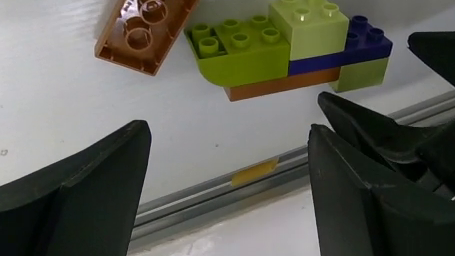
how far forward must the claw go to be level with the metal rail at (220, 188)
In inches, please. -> Roughly 1.8in.
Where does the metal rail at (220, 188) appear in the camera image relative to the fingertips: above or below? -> Below.
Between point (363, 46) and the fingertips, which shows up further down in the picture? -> The fingertips.
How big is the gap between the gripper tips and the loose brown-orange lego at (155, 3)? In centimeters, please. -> Roughly 7.4cm.
